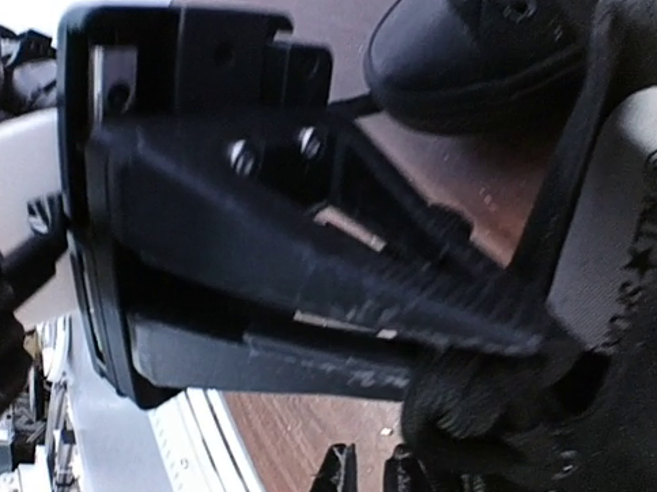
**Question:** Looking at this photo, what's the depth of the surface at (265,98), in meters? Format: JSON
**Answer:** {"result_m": 0.111}

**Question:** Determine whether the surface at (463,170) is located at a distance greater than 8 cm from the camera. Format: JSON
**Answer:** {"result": true}

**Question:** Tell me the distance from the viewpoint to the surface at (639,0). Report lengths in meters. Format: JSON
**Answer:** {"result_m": 0.068}

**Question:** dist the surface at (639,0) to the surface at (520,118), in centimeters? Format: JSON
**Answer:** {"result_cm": 8.2}

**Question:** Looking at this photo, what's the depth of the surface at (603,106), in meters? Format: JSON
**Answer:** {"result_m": 0.085}

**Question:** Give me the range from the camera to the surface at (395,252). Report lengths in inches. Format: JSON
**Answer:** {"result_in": 3.9}

